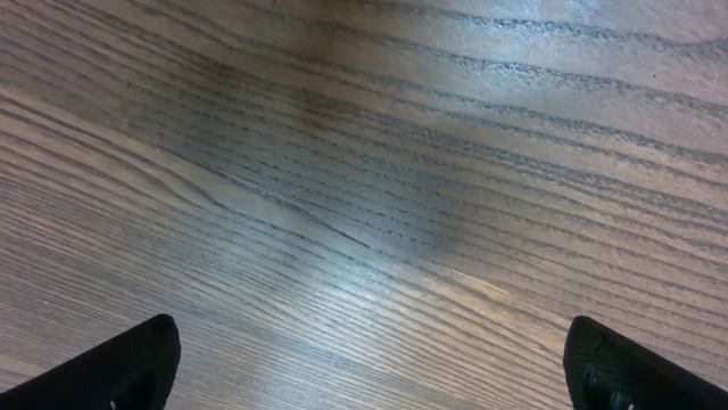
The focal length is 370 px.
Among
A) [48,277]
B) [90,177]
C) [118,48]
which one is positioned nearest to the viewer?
[118,48]

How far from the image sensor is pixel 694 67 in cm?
11.5

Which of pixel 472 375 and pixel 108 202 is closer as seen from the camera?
pixel 108 202

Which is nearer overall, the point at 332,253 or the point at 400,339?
the point at 332,253

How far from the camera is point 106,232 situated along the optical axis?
0.161m

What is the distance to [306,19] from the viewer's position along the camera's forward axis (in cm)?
11.6

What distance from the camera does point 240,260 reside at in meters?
0.163

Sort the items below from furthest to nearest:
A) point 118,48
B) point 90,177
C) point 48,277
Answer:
point 48,277 > point 90,177 > point 118,48

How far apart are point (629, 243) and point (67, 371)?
0.179 metres

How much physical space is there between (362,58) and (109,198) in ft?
0.390

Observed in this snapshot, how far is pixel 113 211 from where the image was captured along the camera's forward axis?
155 mm

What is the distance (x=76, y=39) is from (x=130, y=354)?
0.109 m

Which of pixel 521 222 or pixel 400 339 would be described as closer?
pixel 521 222

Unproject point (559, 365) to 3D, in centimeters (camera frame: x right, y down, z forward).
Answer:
(9.5, 7.8, 18.0)

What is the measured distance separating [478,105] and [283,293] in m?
0.115

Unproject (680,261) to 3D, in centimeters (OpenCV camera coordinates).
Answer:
(12.8, 2.2, 14.8)

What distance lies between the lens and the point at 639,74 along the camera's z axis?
117 mm

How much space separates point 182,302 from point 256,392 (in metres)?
0.070

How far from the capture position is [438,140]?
0.132 metres

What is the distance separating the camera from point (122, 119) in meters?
0.136

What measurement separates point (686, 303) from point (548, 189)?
0.087 meters

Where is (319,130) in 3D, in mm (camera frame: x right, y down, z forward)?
(-17, -27, 133)

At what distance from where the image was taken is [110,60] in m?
0.126
